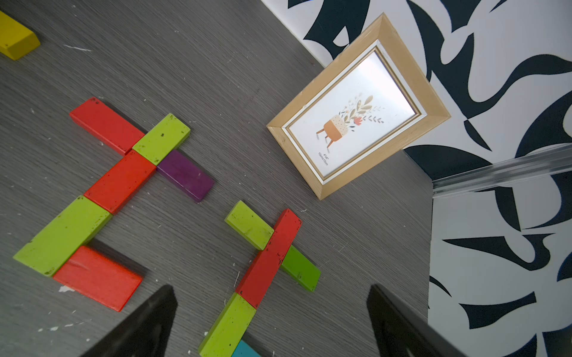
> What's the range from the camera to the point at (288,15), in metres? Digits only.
0.428
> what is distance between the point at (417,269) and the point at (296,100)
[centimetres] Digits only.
40.0
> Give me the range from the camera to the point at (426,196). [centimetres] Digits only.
51.3
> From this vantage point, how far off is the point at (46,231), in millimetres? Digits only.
168
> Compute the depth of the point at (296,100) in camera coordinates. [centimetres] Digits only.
28.5
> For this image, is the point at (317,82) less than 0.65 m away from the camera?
Yes.
